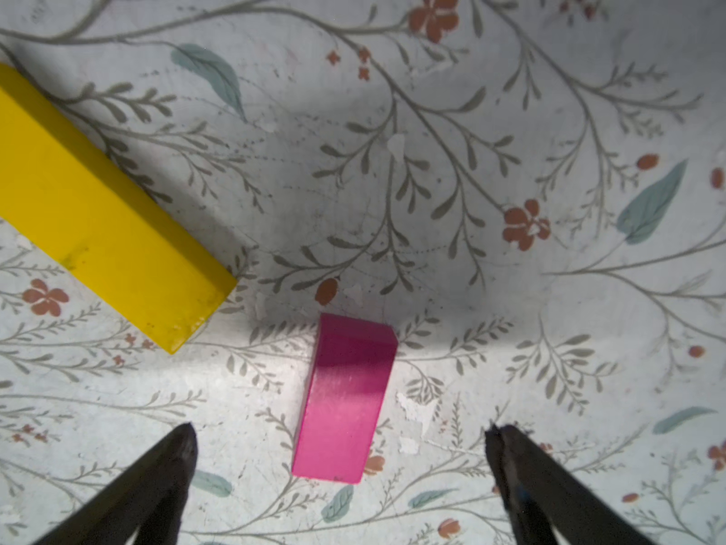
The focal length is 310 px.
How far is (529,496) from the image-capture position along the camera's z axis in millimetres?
84

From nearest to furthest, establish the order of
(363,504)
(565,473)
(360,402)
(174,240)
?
(565,473) < (174,240) < (360,402) < (363,504)

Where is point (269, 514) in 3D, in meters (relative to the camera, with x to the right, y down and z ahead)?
(-0.044, 0.104, 0.141)

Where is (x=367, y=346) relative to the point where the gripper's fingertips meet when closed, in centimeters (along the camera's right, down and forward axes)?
(0.5, -2.5, 1.4)

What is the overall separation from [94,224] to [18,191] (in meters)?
0.021

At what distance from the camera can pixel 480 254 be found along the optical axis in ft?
0.398

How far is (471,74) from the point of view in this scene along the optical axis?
10.4cm

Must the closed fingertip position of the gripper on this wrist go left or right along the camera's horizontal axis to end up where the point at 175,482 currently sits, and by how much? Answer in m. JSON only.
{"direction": "left", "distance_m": 0.049}

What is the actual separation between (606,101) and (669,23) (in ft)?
0.095

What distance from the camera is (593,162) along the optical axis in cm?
11.7

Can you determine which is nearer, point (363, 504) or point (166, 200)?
point (166, 200)

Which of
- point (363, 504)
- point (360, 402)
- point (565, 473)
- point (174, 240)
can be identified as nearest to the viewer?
point (565, 473)

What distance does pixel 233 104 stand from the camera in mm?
97

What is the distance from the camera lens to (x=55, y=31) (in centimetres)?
8.6

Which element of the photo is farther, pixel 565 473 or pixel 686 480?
pixel 686 480

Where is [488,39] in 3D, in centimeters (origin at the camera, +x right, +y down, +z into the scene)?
(4.1, -7.2, 10.2)

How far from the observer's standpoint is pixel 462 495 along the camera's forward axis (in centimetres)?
15.2

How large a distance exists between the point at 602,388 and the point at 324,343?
0.131m

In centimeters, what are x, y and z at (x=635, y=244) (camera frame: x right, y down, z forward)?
(11.0, -1.1, 12.8)

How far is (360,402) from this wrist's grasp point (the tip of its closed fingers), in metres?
0.020

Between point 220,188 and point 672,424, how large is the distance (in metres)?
0.226

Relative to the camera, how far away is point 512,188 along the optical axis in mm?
116

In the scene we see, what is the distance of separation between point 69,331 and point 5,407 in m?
0.042

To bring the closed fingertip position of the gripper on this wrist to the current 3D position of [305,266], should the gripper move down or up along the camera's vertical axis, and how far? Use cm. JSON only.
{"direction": "up", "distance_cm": 5.1}

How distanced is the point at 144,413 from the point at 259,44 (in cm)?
13.6

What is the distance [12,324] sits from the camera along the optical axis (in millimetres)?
106

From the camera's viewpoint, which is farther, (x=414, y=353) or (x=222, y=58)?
(x=414, y=353)
